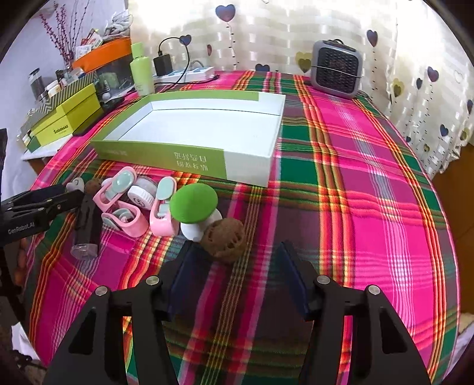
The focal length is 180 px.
Tell me if the green round lid at pixel 193,202 is wider than 8 cm.
a: Yes
b: No
=> b
need distance the pale green bottle at pixel 142,73 to the green round lid at pixel 193,202
a: 40.8 cm
b: 79.0 cm
=> a
I need to know which is nearer the camera, the small grey heater or the white power strip.
a: the small grey heater
b: the white power strip
=> a
Guess how far the green round lid at pixel 193,202 is from the lens.
a: 25.7 cm
b: 5.5 cm
c: 11.9 cm
d: 55.3 cm
=> c
